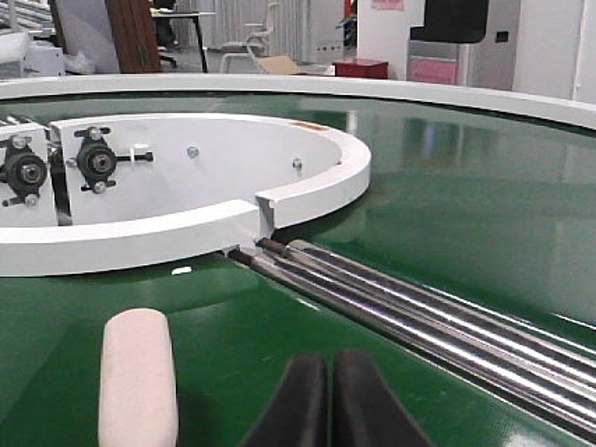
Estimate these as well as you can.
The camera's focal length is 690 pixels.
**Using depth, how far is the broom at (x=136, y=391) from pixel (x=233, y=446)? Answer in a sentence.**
distance from the broom at (x=136, y=391) to pixel (x=233, y=446) is roughly 7.8 centimeters

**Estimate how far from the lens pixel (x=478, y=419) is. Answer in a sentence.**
The z-distance from the camera to pixel (x=478, y=419) is 42.0 centimeters.

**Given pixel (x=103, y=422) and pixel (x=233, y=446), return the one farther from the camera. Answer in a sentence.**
As for pixel (x=103, y=422) and pixel (x=233, y=446), the farther away is pixel (x=233, y=446).

